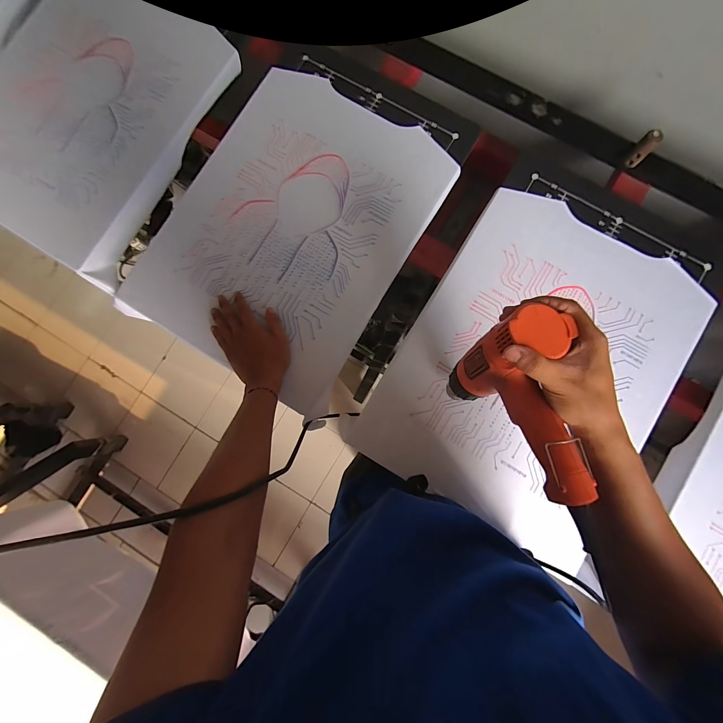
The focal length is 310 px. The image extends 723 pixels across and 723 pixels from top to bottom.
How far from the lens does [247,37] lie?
2.005 feet

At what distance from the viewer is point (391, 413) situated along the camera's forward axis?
50.2 cm

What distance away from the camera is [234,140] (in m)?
0.573

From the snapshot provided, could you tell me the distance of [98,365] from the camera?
4.971ft

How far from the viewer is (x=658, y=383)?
0.494 m

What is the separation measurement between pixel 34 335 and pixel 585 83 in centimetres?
229.3

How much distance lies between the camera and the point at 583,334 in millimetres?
290

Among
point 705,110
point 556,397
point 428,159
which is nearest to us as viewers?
point 556,397

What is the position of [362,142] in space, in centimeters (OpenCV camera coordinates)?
(0.2, -39.5, 55.8)

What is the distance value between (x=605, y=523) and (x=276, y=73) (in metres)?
0.857

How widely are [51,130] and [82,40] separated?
0.178m

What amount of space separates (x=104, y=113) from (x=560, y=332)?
856 mm

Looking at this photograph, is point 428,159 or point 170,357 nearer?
point 428,159

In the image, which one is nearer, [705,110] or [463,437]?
[463,437]

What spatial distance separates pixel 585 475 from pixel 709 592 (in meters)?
0.148

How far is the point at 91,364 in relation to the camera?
59.62 inches

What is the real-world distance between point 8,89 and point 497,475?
1.147 meters

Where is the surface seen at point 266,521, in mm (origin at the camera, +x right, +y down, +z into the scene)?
(-412, 692, 1340)

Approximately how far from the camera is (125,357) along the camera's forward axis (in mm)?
1510

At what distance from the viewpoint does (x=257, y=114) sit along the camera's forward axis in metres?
0.573

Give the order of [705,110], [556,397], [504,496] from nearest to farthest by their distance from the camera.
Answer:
[556,397]
[504,496]
[705,110]

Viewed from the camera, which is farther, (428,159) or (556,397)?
(428,159)

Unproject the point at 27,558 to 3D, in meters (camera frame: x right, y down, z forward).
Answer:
(-0.608, 0.359, 0.565)
